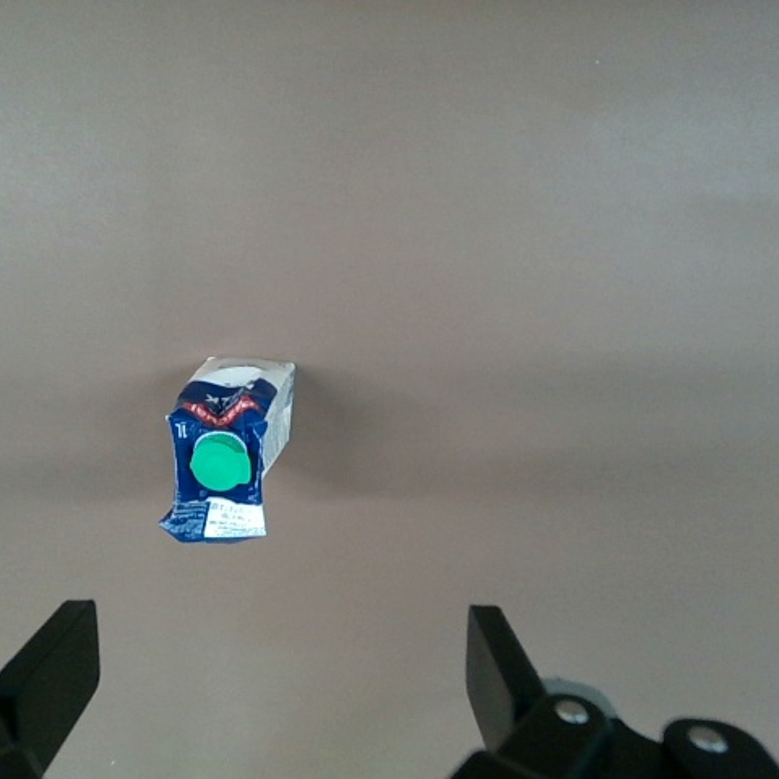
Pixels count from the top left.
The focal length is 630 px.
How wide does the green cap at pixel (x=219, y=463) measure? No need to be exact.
My estimate is 3 centimetres.
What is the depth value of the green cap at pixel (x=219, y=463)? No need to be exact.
36 centimetres from the camera.
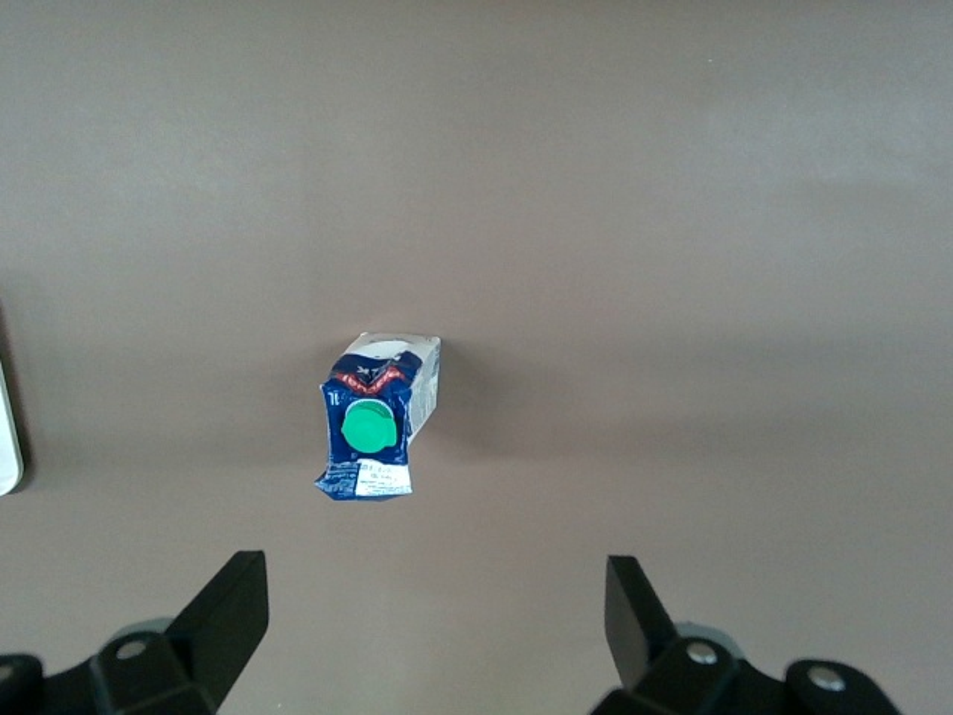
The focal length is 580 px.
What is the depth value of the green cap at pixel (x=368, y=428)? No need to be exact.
36 centimetres from the camera.
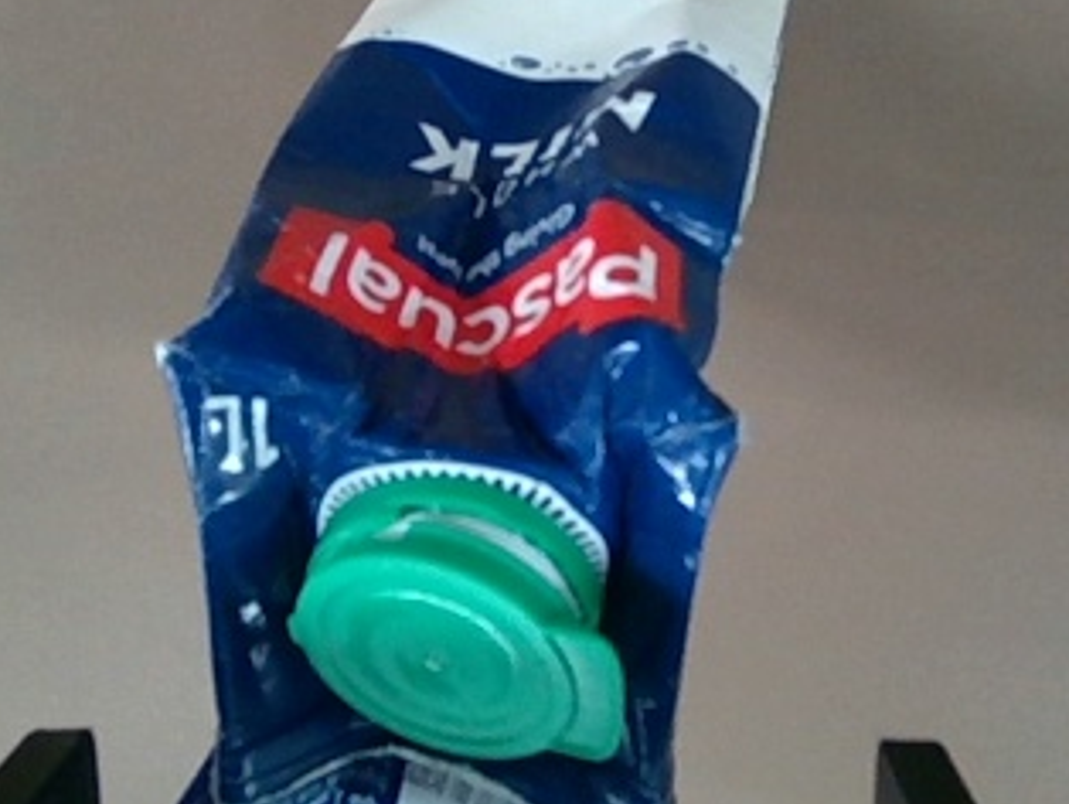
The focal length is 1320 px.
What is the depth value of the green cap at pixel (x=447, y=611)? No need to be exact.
13 centimetres from the camera.
